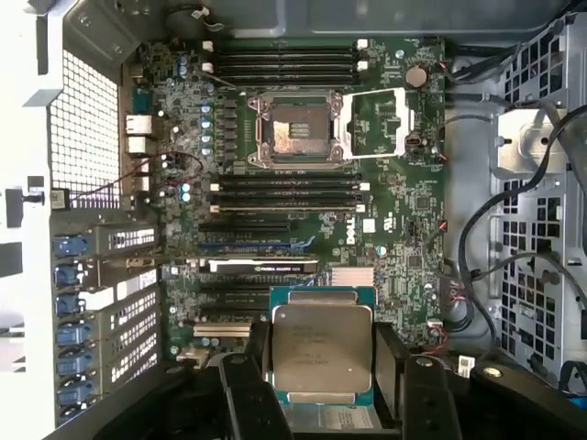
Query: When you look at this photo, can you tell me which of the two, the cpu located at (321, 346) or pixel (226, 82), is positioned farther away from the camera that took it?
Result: Pixel (226, 82).
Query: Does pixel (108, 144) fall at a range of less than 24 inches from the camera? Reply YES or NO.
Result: YES.
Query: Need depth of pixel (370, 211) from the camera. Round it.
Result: Roughly 14 inches.
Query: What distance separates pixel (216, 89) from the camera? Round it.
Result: Roughly 14 inches.
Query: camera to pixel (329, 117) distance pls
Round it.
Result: Roughly 14 inches.
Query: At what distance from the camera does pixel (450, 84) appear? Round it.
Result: Roughly 15 inches.
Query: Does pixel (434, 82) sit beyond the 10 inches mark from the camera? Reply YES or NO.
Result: YES.
